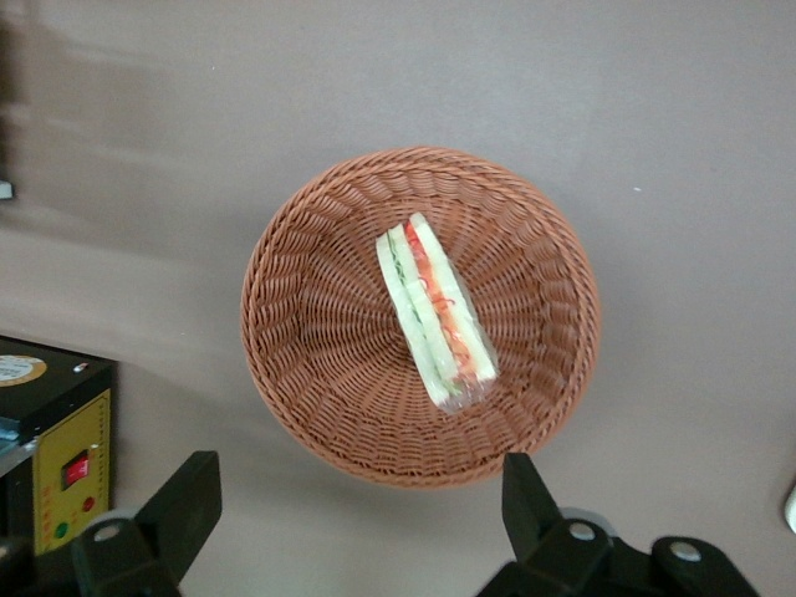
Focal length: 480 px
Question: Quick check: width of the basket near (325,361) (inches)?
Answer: 11.4 inches

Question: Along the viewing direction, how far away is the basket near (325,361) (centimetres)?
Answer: 45.5 centimetres

